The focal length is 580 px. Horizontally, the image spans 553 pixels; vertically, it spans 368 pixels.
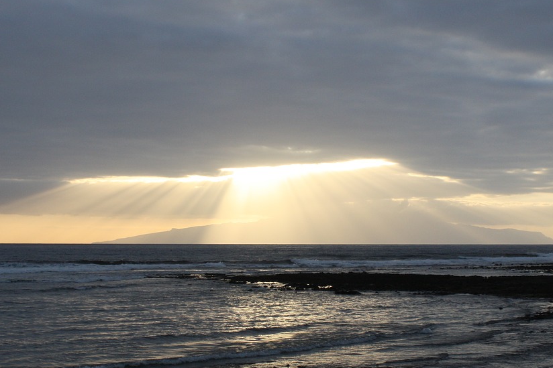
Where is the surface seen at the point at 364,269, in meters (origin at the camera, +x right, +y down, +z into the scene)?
(10.95, 10.79, 72.55)

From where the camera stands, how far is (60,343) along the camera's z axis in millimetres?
19295

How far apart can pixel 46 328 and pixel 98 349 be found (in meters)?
5.78

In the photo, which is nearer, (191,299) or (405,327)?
(405,327)

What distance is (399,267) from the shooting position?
77006 mm

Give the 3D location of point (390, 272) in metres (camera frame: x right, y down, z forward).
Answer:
(12.67, 9.92, 64.63)

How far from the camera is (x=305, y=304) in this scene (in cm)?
3259

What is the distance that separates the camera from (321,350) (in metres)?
18.5

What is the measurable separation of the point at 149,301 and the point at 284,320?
1092 centimetres

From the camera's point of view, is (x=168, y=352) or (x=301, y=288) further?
(x=301, y=288)

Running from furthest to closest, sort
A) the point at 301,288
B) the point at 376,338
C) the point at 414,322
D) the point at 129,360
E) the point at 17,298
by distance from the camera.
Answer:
the point at 301,288
the point at 17,298
the point at 414,322
the point at 376,338
the point at 129,360

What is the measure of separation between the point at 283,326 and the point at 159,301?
39.0 feet

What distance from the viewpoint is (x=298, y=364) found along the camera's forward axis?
1630cm

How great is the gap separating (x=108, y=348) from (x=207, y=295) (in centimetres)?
2006

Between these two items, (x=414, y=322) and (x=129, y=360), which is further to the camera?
(x=414, y=322)

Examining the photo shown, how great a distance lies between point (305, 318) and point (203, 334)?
6483mm

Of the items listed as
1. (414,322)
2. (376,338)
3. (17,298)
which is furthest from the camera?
(17,298)

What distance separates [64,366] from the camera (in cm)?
1565

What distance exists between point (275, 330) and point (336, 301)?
12.4m

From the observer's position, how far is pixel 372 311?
1141 inches

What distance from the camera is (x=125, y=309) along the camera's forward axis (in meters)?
29.1

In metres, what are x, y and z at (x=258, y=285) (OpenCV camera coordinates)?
(-1.53, 8.48, 48.03)

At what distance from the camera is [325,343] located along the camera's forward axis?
64.2 ft
